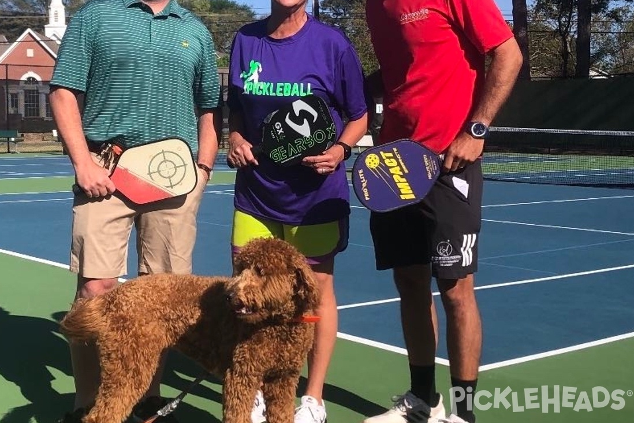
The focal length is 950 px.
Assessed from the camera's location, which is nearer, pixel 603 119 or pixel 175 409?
pixel 175 409

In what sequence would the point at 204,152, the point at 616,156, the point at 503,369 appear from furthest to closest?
the point at 616,156, the point at 503,369, the point at 204,152

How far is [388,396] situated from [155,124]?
1.91 metres

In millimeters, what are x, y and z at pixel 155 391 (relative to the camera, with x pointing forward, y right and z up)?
(4540, -770, -855)

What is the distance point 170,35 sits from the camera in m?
4.29

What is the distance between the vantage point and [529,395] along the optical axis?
4997 mm

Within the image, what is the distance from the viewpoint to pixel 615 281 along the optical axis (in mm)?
8283

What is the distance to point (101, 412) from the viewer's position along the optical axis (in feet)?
12.5

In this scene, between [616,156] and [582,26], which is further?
[582,26]

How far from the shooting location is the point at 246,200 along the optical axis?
4.55 metres

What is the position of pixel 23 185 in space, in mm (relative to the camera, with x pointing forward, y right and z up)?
(17767, -5480, 479)

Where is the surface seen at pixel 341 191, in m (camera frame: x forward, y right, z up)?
(4.57, 0.12, 0.10)

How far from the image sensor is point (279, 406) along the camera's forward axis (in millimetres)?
3919

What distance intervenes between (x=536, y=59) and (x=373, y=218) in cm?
5258

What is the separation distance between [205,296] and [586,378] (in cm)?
249

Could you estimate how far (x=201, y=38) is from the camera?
449cm

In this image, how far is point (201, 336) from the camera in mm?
3895

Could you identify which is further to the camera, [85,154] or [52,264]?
[52,264]

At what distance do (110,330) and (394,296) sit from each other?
4009 millimetres

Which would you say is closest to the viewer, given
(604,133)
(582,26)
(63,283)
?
(63,283)

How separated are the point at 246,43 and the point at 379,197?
3.26 feet

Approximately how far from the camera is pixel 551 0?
43855 mm

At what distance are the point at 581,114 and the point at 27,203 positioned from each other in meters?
20.5
